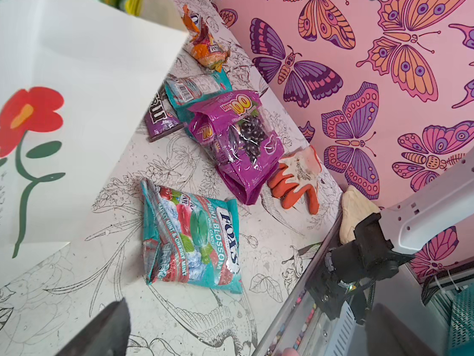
If you cut the photo in half but wanted to keep the red flower near (29, 112), which half would you keep, right or left? -> Left
Dragging the red flower near (29, 112) to the right in the image: toward the centre or away from the centre? -> Toward the centre
